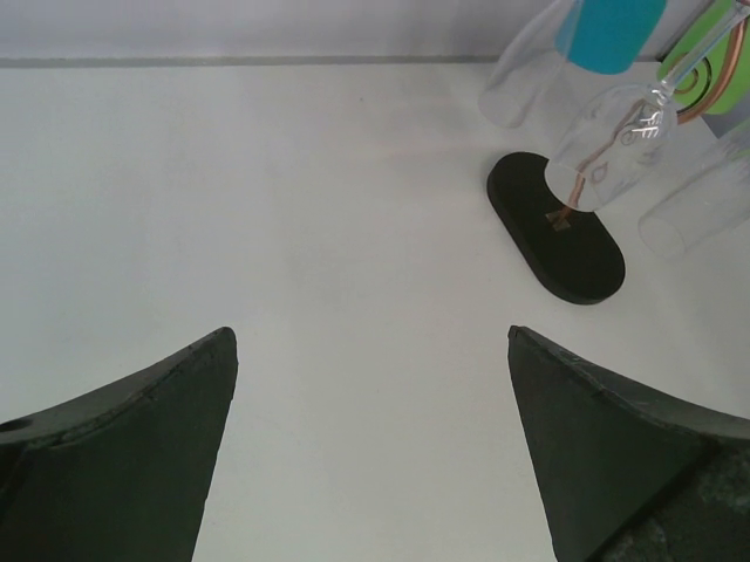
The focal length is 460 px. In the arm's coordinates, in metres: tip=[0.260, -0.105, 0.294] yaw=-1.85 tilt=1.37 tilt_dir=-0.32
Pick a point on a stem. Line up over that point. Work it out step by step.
Stem: pixel (683, 69)
Spot straight below the gripper: (309, 456)
Error right in the image ≈ 0.204 m
Error up in the image ≈ 0.203 m
Image right, in the arm's axes = (cos(yaw), sin(yaw)) = (cos(-1.85), sin(-1.85)) = (-0.276, -0.961)
Image up, in the arm's axes = (-sin(yaw), cos(yaw)) = (0.961, -0.276)
Move = error right × image right + error up × image up = 0.204 × (-0.276, -0.961) + 0.203 × (0.961, -0.276) = (0.139, -0.252) m
New position = tip + move = (0.260, -0.105) + (0.139, -0.252) = (0.399, -0.357) m
Length of the move = √(0.139² + (-0.252)²) = 0.288 m
Lined up before the move (within 0.02 m)? 0.288 ≥ 0.02, so no
